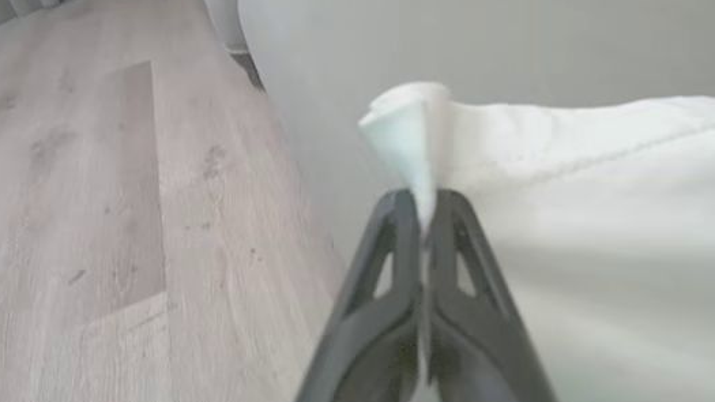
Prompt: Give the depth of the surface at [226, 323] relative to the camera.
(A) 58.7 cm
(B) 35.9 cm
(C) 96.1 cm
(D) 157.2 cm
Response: C

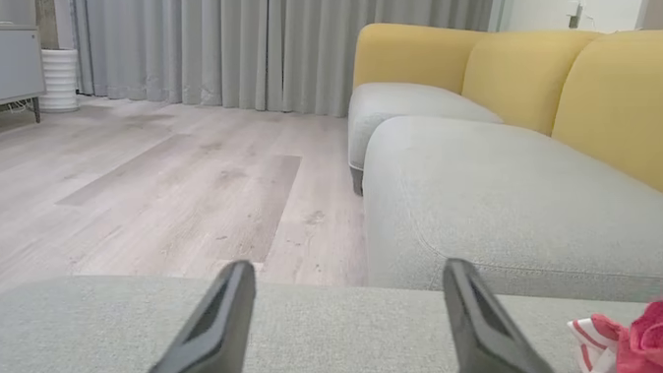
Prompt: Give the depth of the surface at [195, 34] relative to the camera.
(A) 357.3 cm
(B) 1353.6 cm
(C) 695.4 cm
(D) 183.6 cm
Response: A

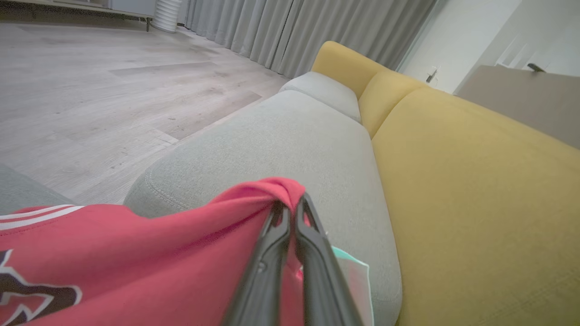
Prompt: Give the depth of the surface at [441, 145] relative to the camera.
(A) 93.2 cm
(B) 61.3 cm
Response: B

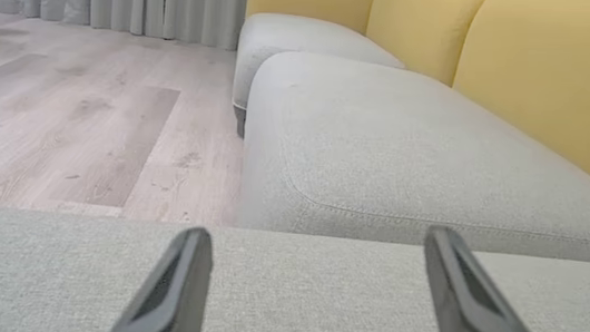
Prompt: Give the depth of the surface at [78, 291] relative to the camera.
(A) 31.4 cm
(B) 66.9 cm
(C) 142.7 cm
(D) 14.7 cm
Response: A

